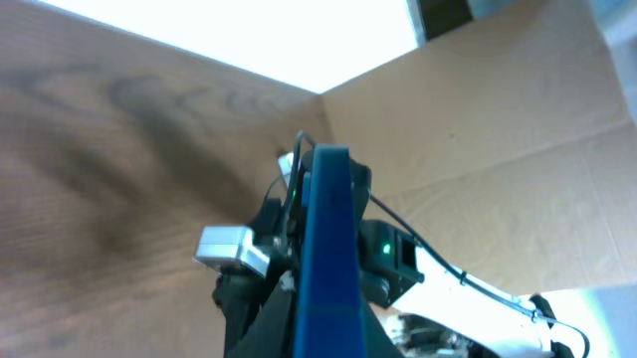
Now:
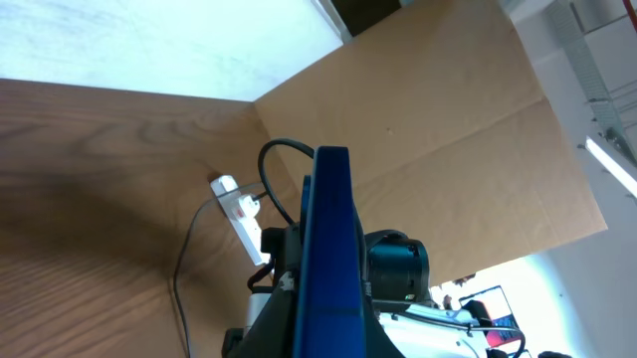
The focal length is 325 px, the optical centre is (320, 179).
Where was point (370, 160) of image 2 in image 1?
[428, 164]
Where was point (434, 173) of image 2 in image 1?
[494, 186]
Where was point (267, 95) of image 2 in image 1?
[334, 90]
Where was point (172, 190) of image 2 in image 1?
[247, 157]
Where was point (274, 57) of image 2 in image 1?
[352, 50]
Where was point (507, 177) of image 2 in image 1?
[574, 200]
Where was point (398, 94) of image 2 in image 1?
[467, 102]
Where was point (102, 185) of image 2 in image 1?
[195, 138]
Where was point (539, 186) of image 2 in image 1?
[612, 215]
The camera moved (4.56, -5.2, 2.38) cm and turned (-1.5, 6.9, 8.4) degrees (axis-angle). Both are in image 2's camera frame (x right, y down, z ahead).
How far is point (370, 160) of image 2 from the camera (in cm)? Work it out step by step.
Same point in image 1: (428, 164)
Lens distortion: small
Corrected for the turn = (428, 164) rotated by (1.5, -6.9, -8.4) degrees = (383, 144)
Disparity in y = 144 - 160 = -16 px
Pixels from centre = 144 - 179 = -35 px
Depth = (focal length * move down - pixels from centre * move ahead) / disparity = (325 * (-5.2) - (-35) * 2.38) / (-16) = (-1690 - (-83.3)) / (-16) = -1606.7 / (-16) = 100.4 cm
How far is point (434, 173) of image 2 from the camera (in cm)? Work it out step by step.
Same point in image 1: (494, 186)
Lens distortion: small
Corrected for the turn = (494, 186) rotated by (1.5, -6.9, -8.4) degrees = (445, 156)
Disparity in y = 156 - 173 = -17 px
Pixels from centre = 156 - 179 = -23 px
Depth = (focal length * move down - pixels from centre * move ahead) / disparity = (325 * (-5.2) - (-23) * 2.38) / (-17) = (-1690 - (-54.74)) / (-17) = -1635.26 / (-17) = 96.2 cm
